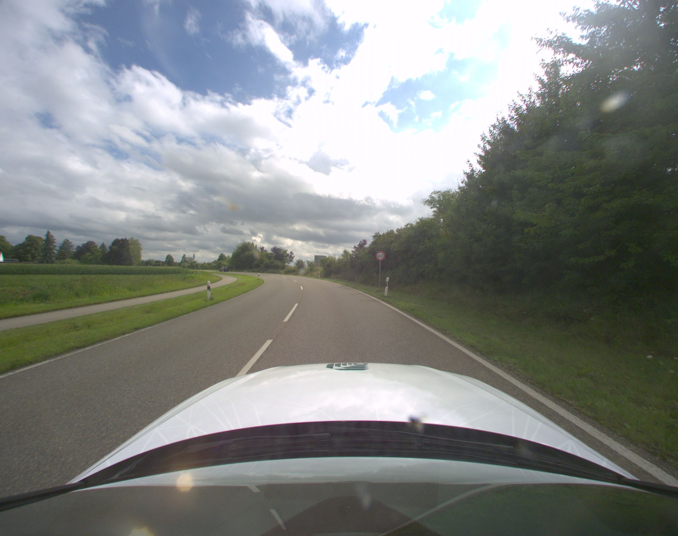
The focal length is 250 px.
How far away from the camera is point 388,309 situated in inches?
357

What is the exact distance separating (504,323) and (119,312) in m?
14.0

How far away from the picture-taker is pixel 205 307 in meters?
10.9

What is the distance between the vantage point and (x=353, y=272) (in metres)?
33.3

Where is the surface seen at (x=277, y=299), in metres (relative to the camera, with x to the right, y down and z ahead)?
(-3.45, 1.69, 13.25)

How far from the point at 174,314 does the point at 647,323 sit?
13.0 metres

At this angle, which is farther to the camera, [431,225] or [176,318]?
[431,225]

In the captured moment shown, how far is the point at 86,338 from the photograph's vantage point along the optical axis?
231 inches

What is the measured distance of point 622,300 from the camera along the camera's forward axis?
6.73 metres

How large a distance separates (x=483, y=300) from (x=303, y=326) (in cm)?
735

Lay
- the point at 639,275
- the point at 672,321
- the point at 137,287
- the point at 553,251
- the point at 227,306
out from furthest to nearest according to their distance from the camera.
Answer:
the point at 137,287 → the point at 227,306 → the point at 553,251 → the point at 639,275 → the point at 672,321

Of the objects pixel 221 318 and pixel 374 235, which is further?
pixel 374 235

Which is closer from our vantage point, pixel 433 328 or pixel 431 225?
pixel 433 328

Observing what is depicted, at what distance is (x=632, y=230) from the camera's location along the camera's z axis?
21.6 ft

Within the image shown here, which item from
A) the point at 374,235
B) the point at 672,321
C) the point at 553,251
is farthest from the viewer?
the point at 374,235

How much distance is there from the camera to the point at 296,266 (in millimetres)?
62192

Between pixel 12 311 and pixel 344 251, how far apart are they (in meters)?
31.8

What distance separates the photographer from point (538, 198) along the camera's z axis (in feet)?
25.5

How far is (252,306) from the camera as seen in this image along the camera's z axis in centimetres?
1074

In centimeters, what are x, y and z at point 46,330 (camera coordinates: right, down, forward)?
(-829, 176, 708)

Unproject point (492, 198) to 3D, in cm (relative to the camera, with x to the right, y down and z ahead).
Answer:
(529, -238, 900)

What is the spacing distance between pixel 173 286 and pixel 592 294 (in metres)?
27.9

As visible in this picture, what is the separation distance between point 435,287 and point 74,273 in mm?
83874
